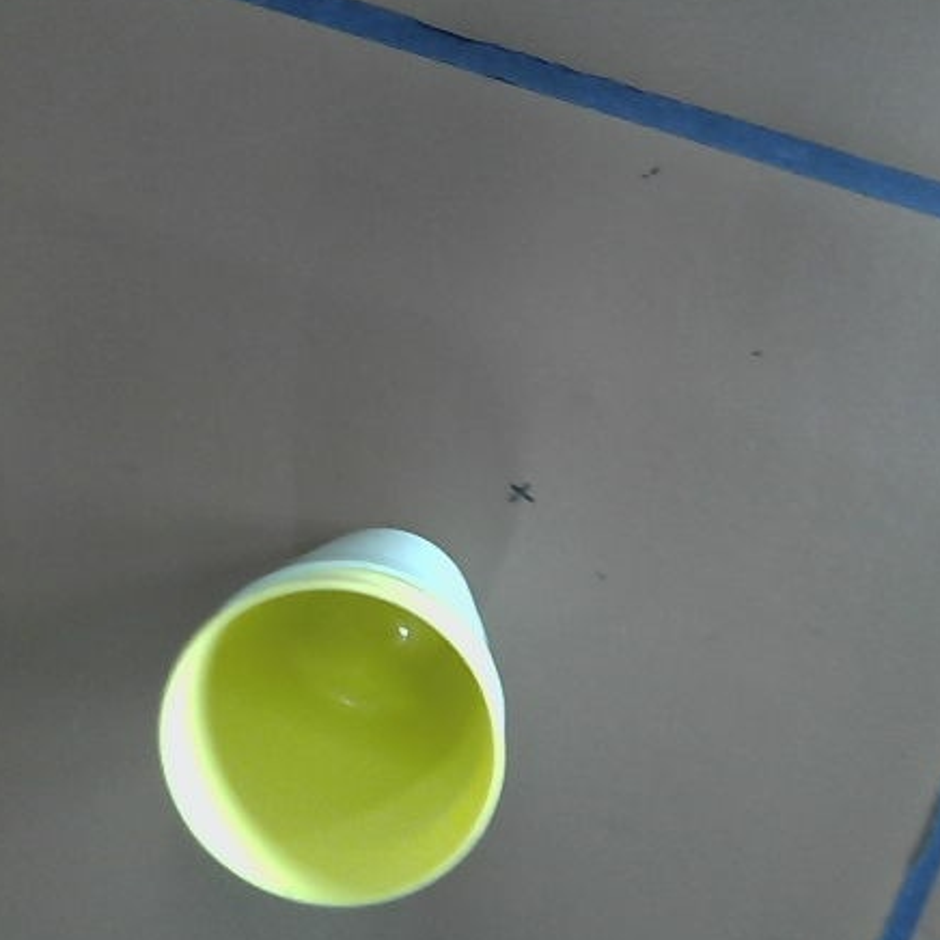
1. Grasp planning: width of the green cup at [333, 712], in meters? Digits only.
0.08
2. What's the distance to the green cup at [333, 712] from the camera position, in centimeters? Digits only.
31
